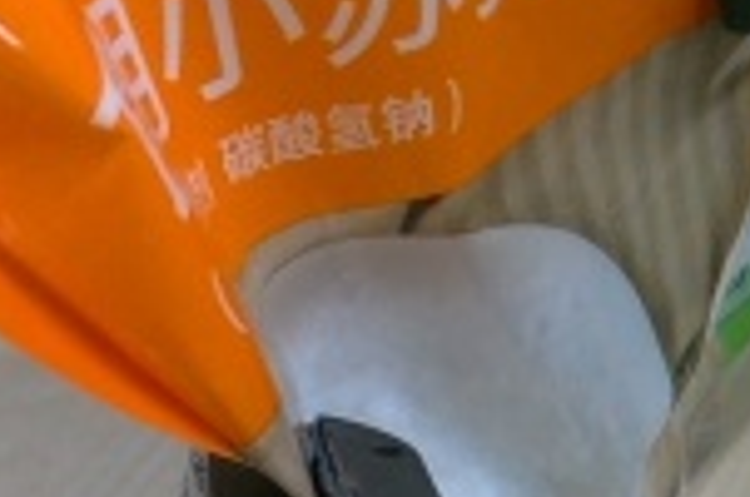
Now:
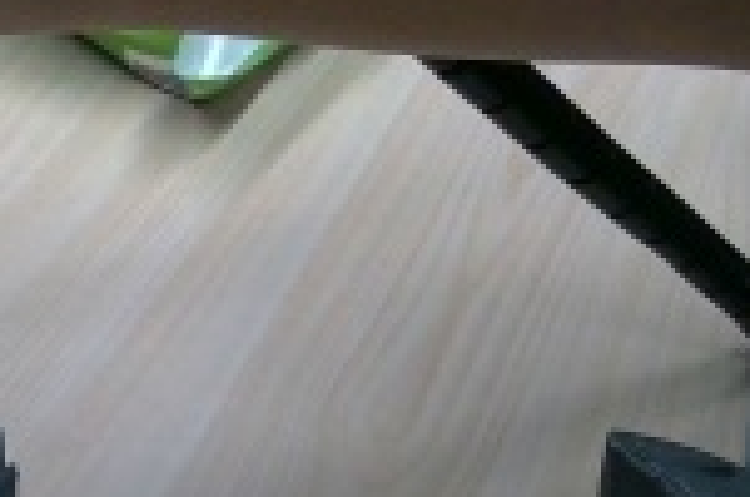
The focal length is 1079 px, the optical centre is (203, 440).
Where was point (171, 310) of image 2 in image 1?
out of view
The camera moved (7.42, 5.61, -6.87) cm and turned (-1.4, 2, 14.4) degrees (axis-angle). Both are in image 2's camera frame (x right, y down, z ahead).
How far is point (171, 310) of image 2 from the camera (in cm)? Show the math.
Match in image 1: out of view, so can't triangulate
Depth ≈ 25.3 cm
